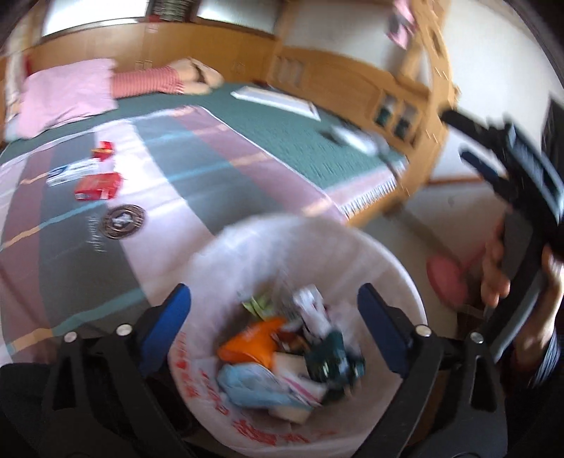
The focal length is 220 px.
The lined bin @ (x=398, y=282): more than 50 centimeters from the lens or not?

No.

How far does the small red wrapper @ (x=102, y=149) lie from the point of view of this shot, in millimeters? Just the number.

358

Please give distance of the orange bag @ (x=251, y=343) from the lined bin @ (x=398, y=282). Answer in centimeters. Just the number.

20.2

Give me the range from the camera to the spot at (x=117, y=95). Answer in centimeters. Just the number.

69.8

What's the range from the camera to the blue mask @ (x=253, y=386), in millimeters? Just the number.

193

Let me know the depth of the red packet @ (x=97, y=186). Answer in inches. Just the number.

11.3

